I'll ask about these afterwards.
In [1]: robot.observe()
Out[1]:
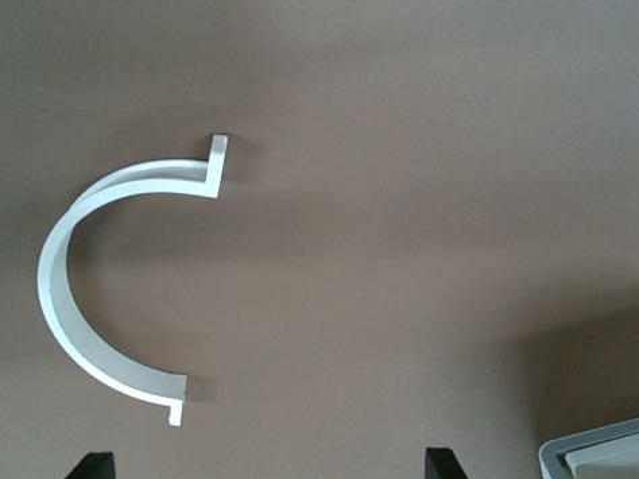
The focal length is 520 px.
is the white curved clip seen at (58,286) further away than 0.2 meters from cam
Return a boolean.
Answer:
true
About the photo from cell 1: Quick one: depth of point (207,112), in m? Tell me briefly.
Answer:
0.271 meters.
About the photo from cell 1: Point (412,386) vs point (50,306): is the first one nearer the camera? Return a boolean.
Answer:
false
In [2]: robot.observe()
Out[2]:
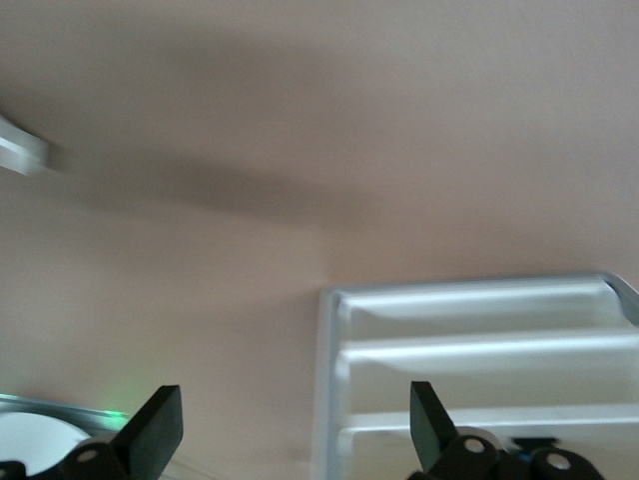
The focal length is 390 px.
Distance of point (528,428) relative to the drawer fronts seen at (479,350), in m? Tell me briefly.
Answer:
About 0.066 meters.
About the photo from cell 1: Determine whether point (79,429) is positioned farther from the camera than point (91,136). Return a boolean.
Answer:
true
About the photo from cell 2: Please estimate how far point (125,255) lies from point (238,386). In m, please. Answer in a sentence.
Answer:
It comes to 0.213 meters.
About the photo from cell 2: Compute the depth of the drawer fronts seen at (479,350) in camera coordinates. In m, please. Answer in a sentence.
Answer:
I'd estimate 0.309 meters.
